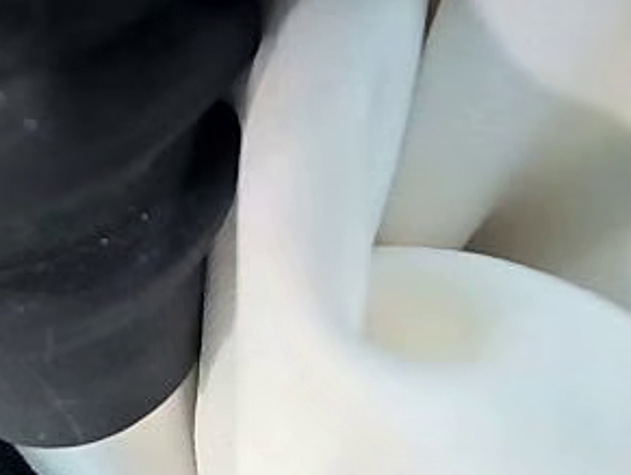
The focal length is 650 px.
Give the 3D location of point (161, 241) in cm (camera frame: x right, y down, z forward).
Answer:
(-1.5, 0.1, 6.4)

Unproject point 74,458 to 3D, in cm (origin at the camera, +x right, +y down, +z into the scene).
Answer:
(-3.0, 2.8, 8.0)

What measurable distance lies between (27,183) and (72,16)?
0.01m

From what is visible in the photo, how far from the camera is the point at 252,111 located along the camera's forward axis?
0.06 m

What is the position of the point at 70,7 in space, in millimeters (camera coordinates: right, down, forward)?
(-20, -19, 51)

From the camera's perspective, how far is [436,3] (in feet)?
0.21

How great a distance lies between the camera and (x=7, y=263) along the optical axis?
2.44 inches

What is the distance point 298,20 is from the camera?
62 millimetres

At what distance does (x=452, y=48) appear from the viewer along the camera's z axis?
2.54 inches

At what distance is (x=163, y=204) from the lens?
6.4 cm

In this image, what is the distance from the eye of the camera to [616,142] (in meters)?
0.07

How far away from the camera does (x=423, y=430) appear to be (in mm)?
62

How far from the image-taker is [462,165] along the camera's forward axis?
0.07 meters
